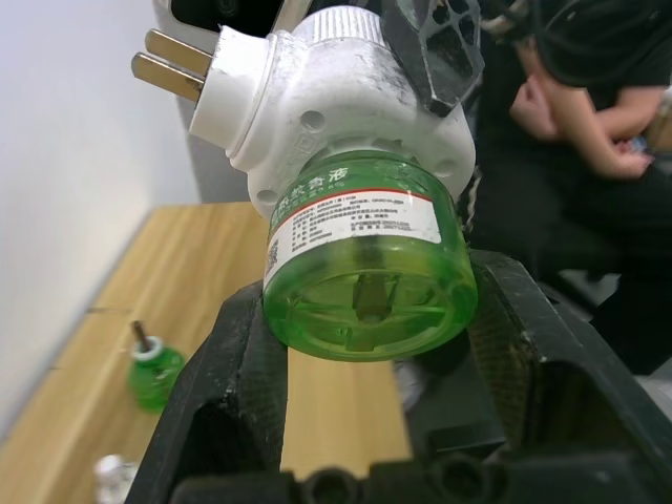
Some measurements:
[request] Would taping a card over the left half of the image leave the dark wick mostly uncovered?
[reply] no
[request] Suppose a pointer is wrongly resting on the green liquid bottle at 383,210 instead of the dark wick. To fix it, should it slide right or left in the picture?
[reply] left
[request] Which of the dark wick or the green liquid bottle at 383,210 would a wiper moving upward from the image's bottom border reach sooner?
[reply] the dark wick
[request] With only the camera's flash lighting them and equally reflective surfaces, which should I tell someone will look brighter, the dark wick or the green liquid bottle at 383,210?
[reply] the green liquid bottle
